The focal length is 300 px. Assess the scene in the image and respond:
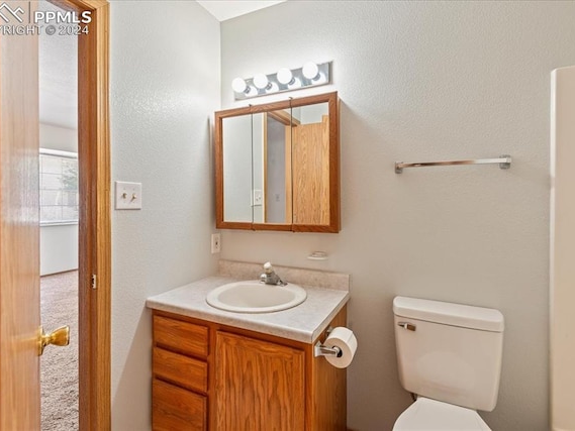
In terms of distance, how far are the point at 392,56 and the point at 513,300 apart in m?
1.27

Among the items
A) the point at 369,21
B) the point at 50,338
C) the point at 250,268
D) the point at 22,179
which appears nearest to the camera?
the point at 22,179

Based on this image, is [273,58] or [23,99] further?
[273,58]

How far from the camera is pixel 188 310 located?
1333mm

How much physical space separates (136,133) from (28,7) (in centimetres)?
100

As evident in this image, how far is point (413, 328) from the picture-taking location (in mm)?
1311

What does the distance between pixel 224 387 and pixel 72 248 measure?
488 cm

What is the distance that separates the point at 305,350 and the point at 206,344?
47cm

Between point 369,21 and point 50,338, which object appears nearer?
point 50,338

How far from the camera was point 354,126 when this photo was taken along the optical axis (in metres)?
1.57

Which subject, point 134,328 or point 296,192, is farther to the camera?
point 296,192

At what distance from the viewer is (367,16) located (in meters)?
1.54

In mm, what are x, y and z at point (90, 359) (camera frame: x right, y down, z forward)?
(-827, 606, 1245)

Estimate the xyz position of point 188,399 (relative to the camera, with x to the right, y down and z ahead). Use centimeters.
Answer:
(-45, 84, 135)

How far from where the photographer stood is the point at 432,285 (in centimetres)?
142

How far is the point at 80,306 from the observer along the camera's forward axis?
4.18ft

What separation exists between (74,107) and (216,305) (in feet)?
11.7

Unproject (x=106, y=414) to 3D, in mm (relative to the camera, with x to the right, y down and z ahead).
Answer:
(-773, 850, 1268)

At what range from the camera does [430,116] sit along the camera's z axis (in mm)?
1415

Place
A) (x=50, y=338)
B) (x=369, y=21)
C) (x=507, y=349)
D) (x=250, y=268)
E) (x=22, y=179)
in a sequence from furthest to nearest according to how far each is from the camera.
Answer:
(x=250, y=268)
(x=369, y=21)
(x=507, y=349)
(x=50, y=338)
(x=22, y=179)

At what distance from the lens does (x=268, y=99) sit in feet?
5.83

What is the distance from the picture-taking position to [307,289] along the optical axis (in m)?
1.63

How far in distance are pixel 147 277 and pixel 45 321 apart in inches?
91.6
